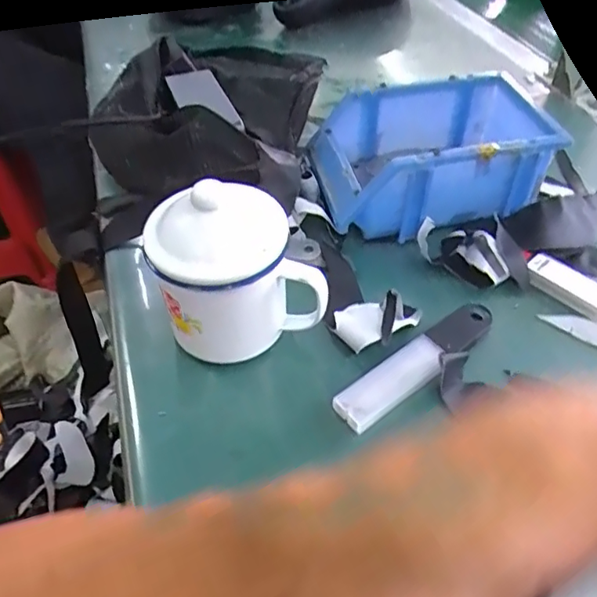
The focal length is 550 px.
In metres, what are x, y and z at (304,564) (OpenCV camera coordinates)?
(0.002, 0.069, 0.144)

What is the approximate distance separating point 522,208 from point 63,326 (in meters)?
0.640

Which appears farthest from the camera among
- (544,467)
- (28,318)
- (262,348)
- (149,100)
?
(28,318)

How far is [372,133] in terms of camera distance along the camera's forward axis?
502 millimetres

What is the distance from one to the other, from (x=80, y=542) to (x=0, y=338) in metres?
0.746

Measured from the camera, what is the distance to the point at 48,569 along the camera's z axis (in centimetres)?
18.8

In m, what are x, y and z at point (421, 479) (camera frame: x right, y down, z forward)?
(0.029, 0.043, 0.131)

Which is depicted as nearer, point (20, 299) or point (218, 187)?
point (218, 187)

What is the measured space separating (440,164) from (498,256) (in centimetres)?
8.2

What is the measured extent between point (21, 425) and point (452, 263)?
53.6 centimetres

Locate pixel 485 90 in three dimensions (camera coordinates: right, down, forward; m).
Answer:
(0.169, -0.188, 0.499)

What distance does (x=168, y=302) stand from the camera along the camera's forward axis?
33.5cm

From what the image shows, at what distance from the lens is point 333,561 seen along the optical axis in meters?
0.139

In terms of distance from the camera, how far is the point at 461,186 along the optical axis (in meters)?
0.433

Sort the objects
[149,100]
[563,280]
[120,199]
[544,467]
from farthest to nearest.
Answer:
[149,100]
[120,199]
[563,280]
[544,467]

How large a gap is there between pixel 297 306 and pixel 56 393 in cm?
51.1

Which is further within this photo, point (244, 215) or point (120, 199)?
point (120, 199)

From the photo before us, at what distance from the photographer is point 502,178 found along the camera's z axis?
0.432 metres

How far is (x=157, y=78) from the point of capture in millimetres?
556

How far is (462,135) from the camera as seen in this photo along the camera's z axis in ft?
1.750

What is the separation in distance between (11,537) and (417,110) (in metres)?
0.452

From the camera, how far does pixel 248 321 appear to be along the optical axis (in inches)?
13.51

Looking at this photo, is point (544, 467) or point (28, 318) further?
point (28, 318)
